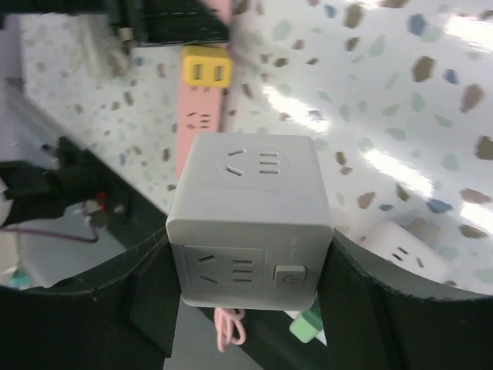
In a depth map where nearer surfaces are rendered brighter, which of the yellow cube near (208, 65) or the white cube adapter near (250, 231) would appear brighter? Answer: the white cube adapter
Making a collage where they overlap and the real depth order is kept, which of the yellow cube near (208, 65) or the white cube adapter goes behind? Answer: the yellow cube
